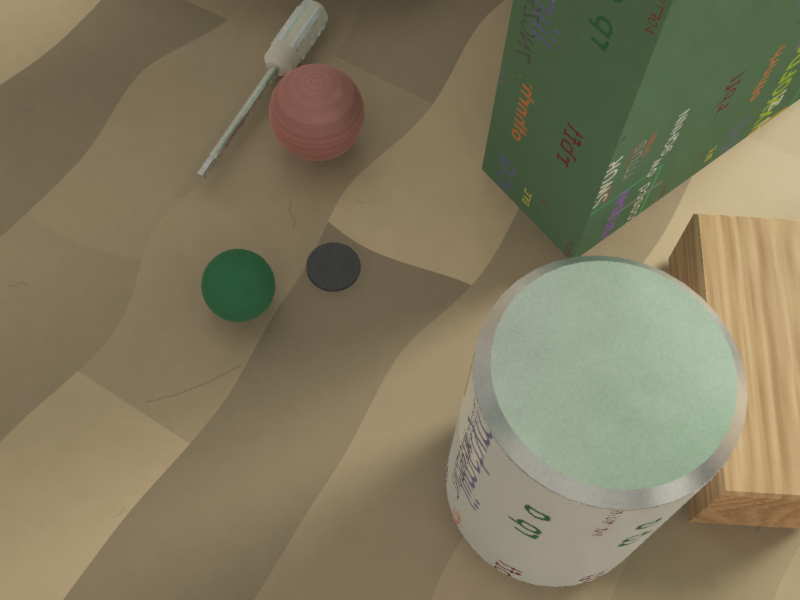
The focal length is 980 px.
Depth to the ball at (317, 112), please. 389 mm
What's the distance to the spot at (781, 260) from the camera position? 363 mm
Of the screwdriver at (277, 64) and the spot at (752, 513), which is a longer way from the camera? The screwdriver at (277, 64)
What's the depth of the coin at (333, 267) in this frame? 396 mm
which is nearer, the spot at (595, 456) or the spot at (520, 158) The spot at (595, 456)
